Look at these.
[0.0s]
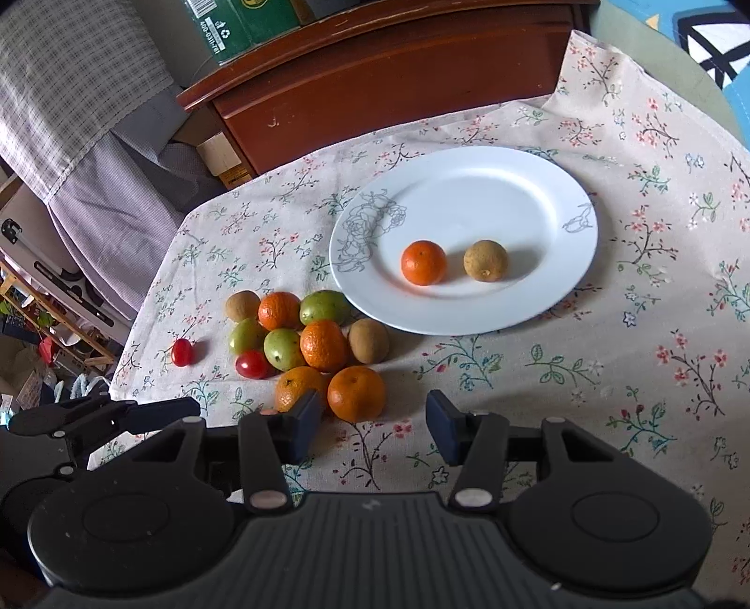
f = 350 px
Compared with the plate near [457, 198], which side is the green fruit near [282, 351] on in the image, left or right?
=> left
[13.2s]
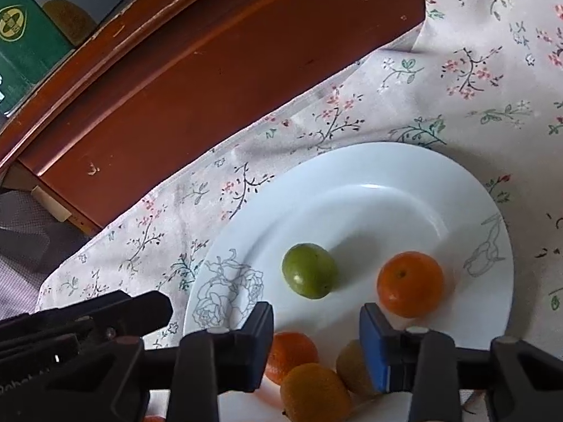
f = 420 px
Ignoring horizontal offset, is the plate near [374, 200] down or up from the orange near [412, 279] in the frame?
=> up
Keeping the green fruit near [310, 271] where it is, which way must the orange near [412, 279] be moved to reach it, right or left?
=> left
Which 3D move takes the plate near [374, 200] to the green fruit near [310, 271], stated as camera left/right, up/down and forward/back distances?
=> left 0.040 meters / down 0.039 meters / back 0.034 meters
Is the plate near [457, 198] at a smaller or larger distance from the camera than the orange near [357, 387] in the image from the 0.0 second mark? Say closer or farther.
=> farther
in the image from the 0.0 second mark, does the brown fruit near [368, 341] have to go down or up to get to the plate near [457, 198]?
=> up
